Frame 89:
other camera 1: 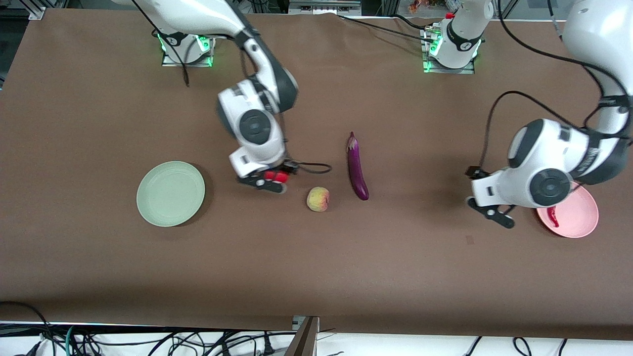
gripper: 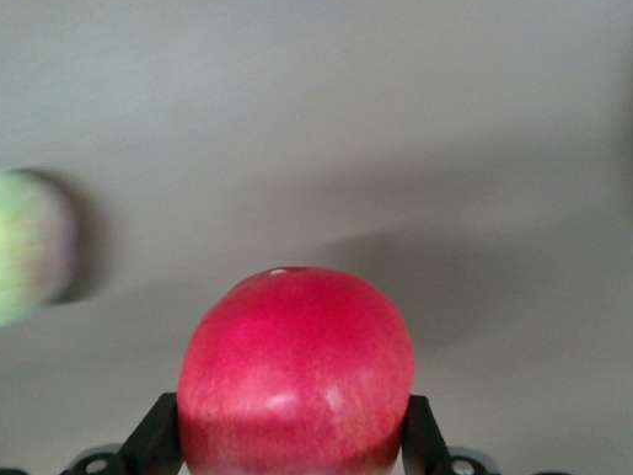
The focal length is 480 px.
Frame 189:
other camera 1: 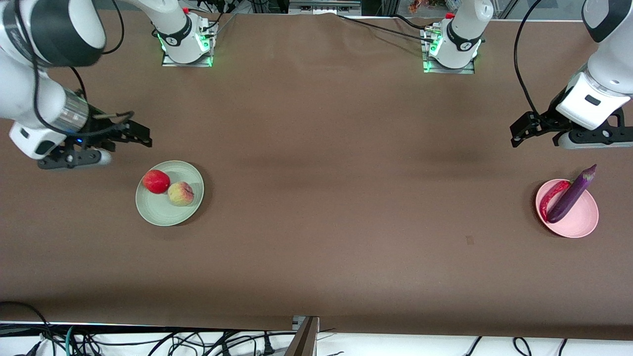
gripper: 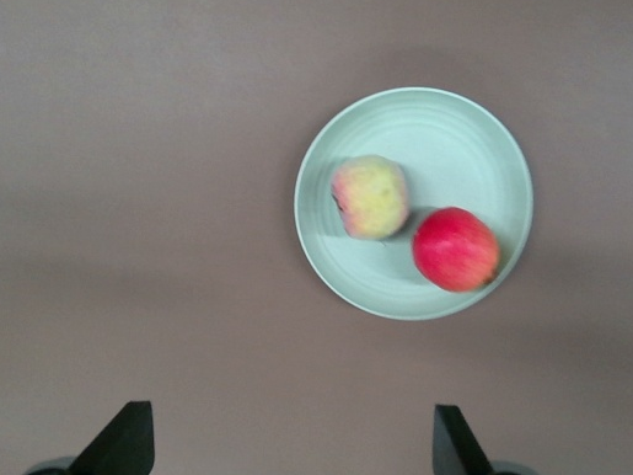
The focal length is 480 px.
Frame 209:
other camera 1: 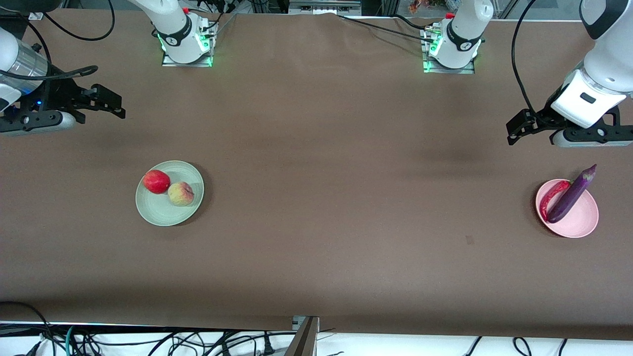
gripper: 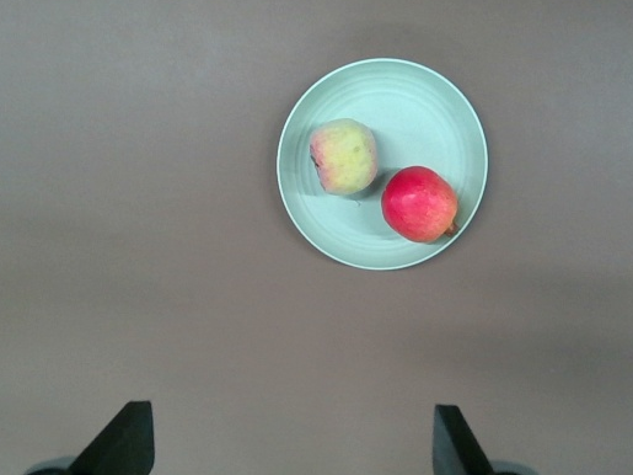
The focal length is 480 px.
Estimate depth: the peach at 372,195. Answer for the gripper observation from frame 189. 398 mm from the camera.
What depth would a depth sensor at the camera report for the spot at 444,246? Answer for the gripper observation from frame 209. I'd estimate 521 mm.
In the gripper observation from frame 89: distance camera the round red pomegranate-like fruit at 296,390 124 mm, roughly.
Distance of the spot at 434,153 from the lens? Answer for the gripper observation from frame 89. Approximately 269 mm.
